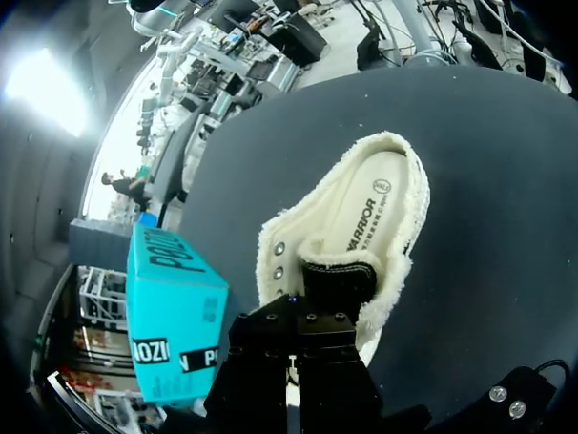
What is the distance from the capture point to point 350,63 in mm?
1347

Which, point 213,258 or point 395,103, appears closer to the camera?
point 395,103

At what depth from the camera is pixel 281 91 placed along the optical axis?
1.688m

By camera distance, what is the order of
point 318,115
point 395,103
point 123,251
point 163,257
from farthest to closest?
point 123,251 > point 163,257 > point 318,115 > point 395,103

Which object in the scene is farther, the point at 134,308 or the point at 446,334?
the point at 134,308

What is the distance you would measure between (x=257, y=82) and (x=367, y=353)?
6.994 feet

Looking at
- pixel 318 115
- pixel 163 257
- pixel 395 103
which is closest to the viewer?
pixel 395 103

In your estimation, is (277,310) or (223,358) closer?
(277,310)

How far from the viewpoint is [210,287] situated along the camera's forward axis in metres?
0.280

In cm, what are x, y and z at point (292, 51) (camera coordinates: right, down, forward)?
(2.9, -175.7, 159.6)

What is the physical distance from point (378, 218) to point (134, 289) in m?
0.297

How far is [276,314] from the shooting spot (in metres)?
0.086

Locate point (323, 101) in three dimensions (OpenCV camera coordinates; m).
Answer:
(0.053, -0.179, 0.272)

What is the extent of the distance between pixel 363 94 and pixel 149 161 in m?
4.899

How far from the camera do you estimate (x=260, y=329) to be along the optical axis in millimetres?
73

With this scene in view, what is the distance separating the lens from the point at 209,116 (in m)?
1.140

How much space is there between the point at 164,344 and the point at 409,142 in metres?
0.423

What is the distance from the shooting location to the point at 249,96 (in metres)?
1.999

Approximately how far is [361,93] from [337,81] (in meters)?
0.067

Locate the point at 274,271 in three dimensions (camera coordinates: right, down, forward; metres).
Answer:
(-0.009, 0.033, 0.120)

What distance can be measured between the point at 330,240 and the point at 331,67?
2006mm

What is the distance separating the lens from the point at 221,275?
1.100ft

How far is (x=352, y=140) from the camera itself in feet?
0.716
